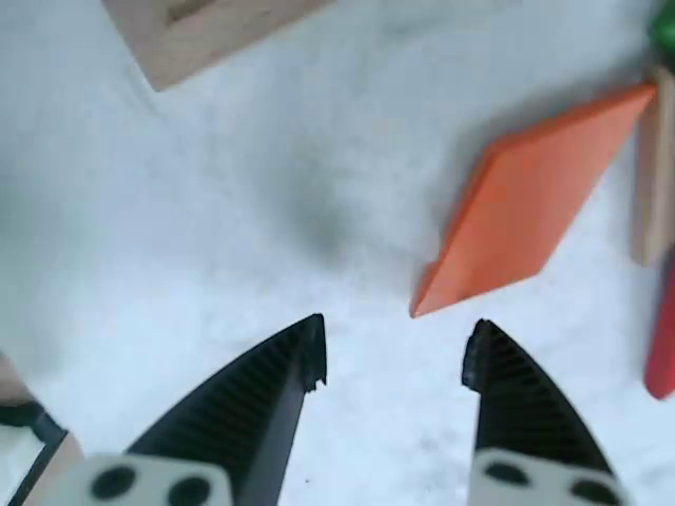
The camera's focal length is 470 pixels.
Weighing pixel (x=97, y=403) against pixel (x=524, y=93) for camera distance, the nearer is pixel (x=524, y=93).
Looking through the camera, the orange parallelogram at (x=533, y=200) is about 0.12 metres away.
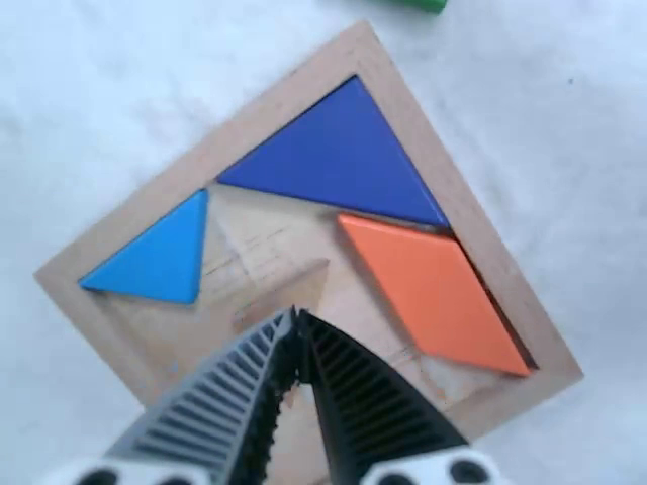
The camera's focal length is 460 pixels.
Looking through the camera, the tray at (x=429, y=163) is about 0.13 metres away.
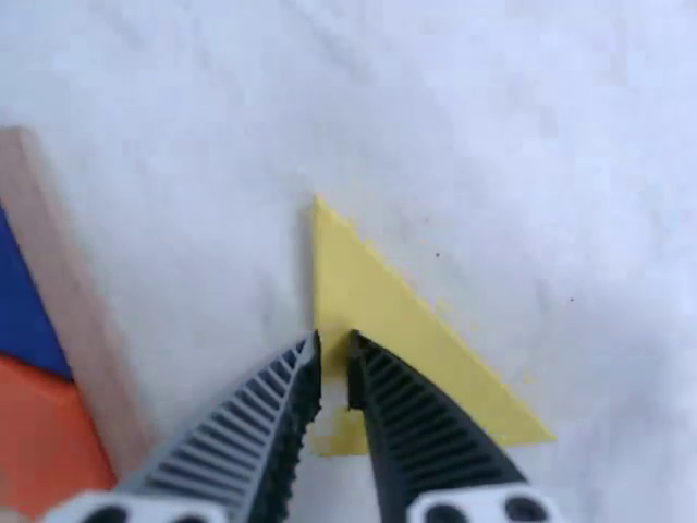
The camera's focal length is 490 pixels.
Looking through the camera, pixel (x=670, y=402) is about 0.15 metres away.
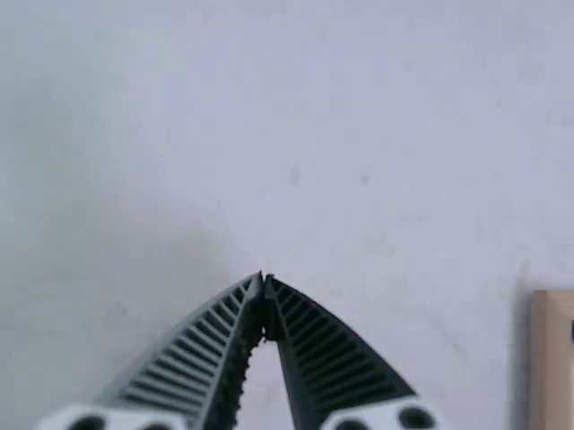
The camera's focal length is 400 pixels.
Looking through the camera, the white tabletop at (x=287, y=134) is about 0.17 metres away.
